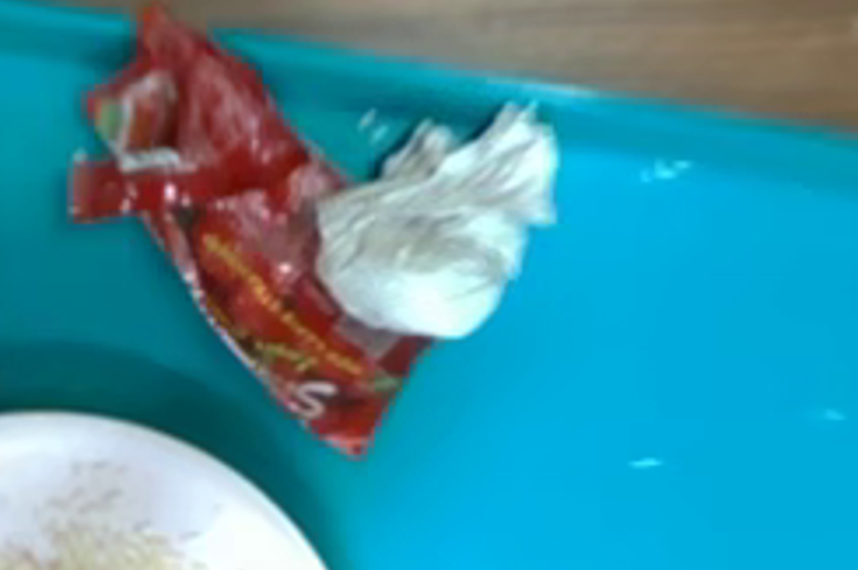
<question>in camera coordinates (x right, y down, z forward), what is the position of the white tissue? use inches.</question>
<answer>[0.5, -0.4, 12.7]</answer>
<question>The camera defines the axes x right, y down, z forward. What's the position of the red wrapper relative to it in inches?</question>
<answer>[-1.8, -1.1, 12.7]</answer>
